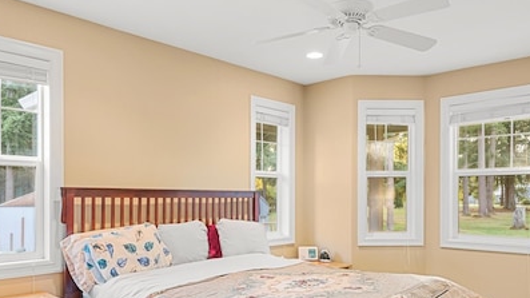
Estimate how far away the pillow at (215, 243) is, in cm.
404.7
